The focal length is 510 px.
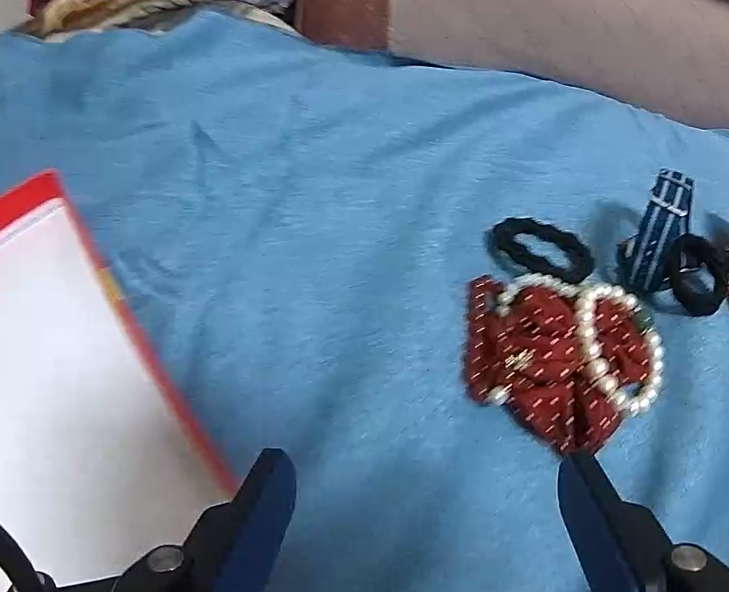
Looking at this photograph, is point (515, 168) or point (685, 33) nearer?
point (515, 168)

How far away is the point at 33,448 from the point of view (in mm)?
183

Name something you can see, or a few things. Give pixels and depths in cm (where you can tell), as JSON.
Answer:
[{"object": "blue cloth", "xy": [351, 238], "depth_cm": 27.2}, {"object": "dark red scrunchie", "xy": [548, 353], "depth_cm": 20.3}, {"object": "blue striped band", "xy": [658, 230]}, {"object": "pearl bracelet", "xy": [622, 345]}]

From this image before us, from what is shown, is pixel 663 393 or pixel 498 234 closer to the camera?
pixel 663 393

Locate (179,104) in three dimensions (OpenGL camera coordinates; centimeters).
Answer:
(-15.2, 15.4, -36.7)

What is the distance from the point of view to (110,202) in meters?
0.292

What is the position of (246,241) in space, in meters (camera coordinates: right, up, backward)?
(-0.065, 0.030, -0.271)

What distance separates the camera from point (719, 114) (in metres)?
0.433

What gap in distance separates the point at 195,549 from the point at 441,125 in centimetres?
33.5

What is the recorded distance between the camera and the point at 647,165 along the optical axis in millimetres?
341

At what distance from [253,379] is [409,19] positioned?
1.283 ft

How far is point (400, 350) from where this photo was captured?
0.737 feet

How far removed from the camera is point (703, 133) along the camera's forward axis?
0.404 meters

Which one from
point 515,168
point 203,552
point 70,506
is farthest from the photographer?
point 515,168

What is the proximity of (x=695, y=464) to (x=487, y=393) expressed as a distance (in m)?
0.105

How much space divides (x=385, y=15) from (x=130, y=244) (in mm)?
337

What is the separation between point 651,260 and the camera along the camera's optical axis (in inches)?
9.35

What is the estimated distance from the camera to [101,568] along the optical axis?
154mm
